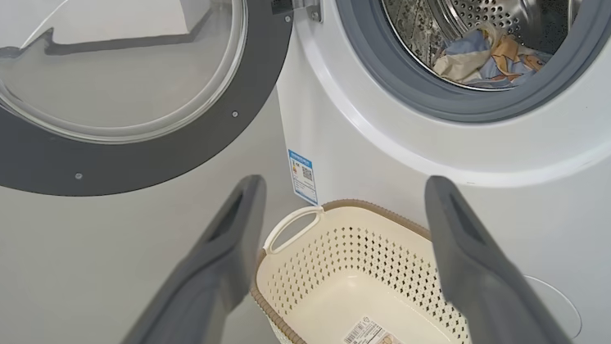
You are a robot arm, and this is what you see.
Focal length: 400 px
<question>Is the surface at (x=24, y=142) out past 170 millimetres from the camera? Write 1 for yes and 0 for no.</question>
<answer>1</answer>
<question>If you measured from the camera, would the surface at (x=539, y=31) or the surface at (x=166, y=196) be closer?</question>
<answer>The surface at (x=539, y=31)</answer>
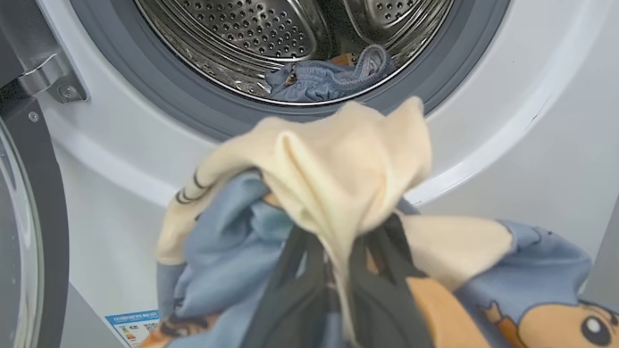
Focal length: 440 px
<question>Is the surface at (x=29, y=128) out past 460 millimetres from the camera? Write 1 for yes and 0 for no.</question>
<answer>0</answer>
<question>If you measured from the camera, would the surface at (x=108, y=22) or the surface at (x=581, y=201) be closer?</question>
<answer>The surface at (x=108, y=22)</answer>
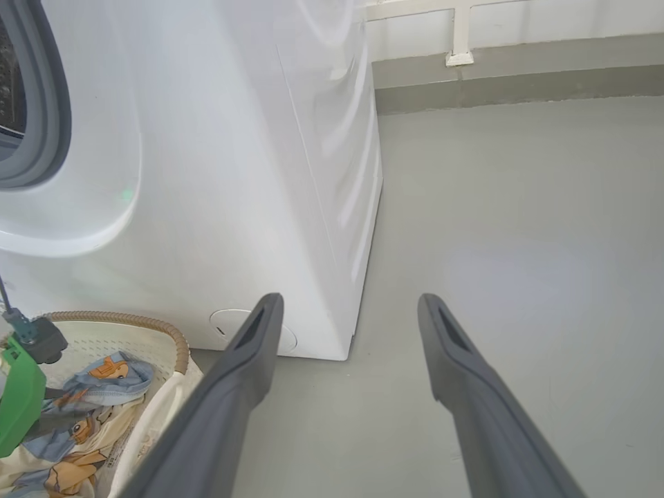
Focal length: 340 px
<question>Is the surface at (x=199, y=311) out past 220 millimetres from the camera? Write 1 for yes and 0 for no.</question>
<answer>1</answer>
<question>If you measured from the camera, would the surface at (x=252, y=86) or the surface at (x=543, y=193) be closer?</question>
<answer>The surface at (x=252, y=86)</answer>
